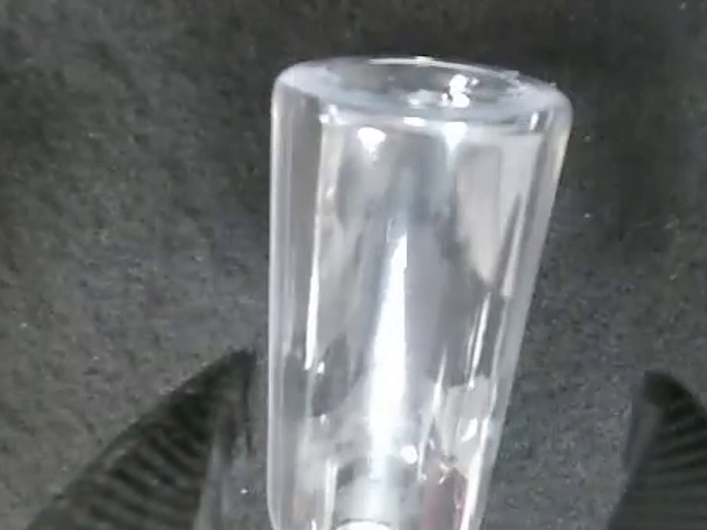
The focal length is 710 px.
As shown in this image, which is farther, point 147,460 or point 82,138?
point 82,138

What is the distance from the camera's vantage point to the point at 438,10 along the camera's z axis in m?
0.11

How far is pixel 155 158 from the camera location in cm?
12.7

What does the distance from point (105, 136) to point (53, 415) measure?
67 mm

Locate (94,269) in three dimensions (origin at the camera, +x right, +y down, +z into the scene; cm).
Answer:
(-5.1, 0.1, 13.8)

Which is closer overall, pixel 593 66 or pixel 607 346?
pixel 593 66

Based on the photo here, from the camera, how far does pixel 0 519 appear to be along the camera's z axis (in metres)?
0.17

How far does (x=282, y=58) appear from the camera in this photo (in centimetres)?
11.8

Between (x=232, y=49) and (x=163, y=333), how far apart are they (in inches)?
2.32

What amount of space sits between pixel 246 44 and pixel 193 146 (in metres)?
0.02

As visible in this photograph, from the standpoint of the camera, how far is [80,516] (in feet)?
0.29

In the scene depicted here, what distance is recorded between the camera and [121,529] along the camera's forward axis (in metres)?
0.09

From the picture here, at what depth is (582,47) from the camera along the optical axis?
11.6cm

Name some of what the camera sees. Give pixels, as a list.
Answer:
- uncapped bottle (415, 310)

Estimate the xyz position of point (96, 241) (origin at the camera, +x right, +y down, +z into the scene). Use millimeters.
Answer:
(-49, -4, 135)

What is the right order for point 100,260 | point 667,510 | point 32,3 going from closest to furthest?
point 667,510, point 32,3, point 100,260

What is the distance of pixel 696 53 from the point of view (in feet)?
0.38

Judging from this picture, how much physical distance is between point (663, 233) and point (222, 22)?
0.09 metres
